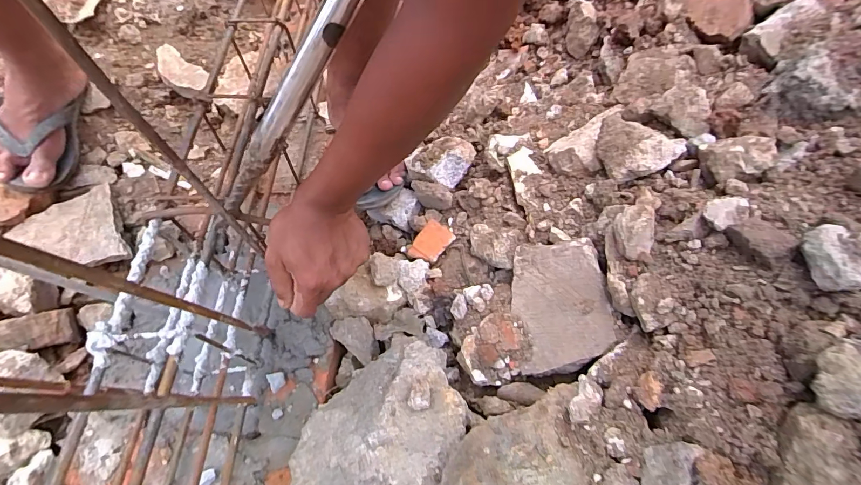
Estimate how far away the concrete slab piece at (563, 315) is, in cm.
45.6
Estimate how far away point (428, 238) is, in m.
0.59
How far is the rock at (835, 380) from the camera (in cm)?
26.2
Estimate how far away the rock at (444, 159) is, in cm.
60.1
